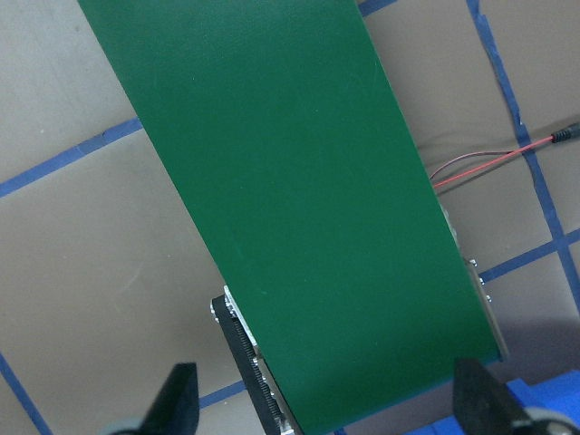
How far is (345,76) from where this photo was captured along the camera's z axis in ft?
0.85

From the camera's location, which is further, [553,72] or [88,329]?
[88,329]

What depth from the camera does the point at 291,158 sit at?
0.27m

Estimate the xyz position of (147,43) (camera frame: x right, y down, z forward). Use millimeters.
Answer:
(-88, -106, 256)

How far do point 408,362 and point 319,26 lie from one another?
23.0cm

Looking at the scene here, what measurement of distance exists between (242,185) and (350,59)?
0.10 meters

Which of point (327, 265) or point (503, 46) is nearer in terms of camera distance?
point (327, 265)

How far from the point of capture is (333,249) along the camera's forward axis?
0.914ft

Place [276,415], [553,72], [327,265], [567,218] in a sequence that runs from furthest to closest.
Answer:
[567,218] > [553,72] > [276,415] > [327,265]

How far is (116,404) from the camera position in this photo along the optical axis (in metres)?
0.38

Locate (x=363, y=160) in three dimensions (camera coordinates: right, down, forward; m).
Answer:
(0.046, -0.036, 0.268)

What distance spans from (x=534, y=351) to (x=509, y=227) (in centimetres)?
11.6

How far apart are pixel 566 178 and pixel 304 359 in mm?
258

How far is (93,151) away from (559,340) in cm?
42.6

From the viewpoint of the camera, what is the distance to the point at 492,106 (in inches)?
13.11

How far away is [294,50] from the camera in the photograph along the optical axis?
25.7 centimetres

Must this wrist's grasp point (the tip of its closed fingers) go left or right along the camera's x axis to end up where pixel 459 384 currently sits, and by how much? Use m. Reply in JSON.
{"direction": "right", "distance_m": 0.044}

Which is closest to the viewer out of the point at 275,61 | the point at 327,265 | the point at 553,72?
the point at 275,61

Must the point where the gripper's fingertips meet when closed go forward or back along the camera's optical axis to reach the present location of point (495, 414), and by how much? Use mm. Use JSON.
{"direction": "back", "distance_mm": 46}

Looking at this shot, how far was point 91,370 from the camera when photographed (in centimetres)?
36.9

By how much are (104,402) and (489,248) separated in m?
0.36

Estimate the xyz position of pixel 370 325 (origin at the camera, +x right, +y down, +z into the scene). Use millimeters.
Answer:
(54, 74, 290)

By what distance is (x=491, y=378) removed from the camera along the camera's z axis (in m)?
0.13

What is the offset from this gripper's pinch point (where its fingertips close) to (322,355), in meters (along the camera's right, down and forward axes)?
(0.009, 0.038, 0.133)

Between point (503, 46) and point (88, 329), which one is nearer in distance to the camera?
point (503, 46)

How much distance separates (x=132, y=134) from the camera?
33.4cm

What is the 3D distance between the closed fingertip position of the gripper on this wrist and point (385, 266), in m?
0.13
